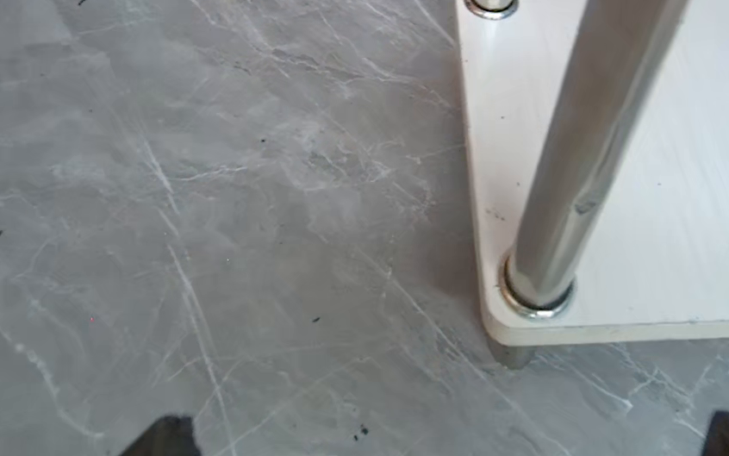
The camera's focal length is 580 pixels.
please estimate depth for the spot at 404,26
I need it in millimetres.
393 millimetres

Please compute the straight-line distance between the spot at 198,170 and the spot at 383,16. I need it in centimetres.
16 centimetres

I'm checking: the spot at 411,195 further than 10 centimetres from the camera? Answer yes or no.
yes

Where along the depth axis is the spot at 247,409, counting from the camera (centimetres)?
28 centimetres

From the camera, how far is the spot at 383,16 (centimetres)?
40 centimetres

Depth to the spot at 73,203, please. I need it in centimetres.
34 centimetres

